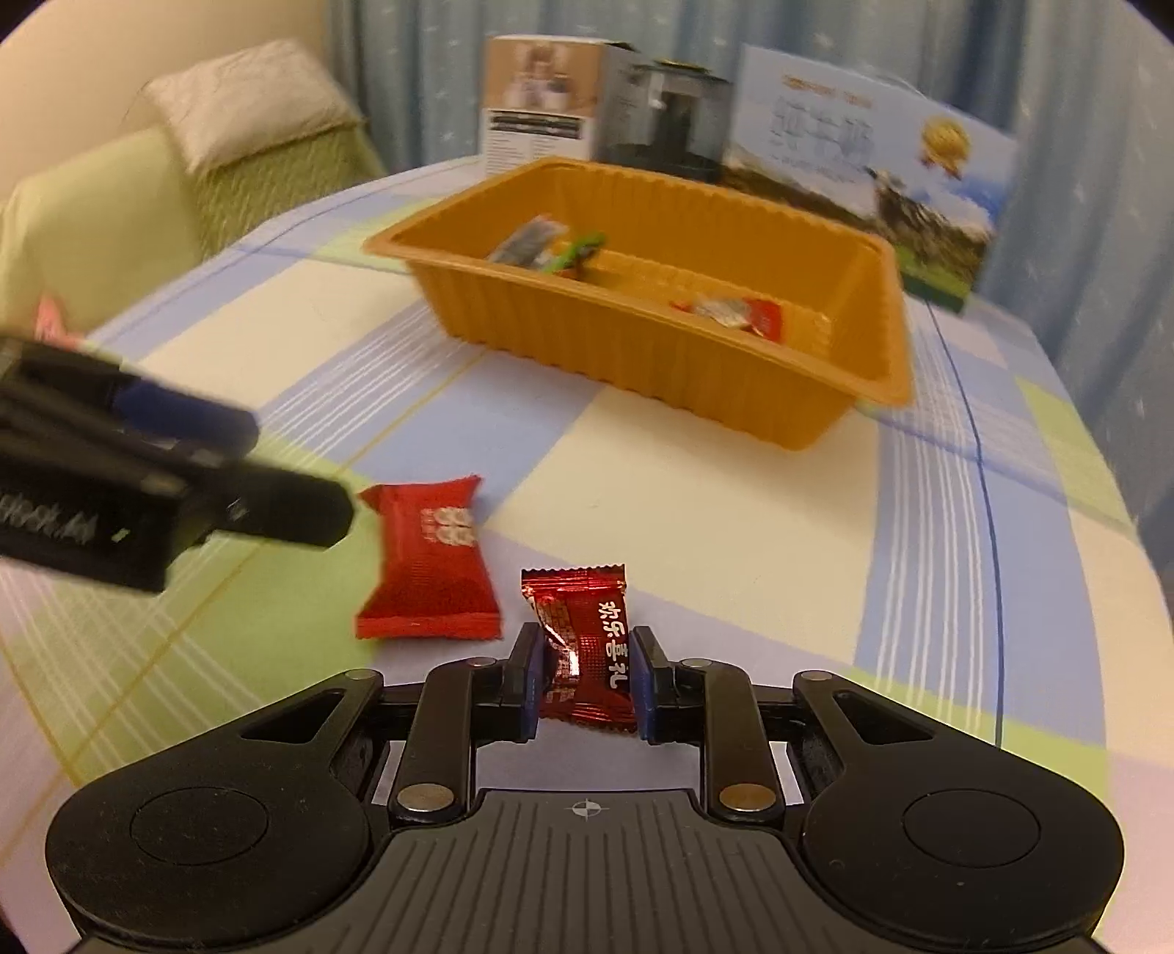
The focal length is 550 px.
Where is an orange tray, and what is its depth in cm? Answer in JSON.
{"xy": [660, 360], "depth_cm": 24.5}
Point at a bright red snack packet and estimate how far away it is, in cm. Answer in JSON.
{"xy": [430, 566], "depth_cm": 17.6}
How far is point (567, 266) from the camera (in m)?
0.320
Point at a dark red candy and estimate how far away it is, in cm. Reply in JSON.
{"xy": [584, 646], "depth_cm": 14.5}
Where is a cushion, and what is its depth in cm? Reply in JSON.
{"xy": [243, 96], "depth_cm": 76.3}
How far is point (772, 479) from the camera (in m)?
0.240
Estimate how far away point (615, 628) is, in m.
0.147
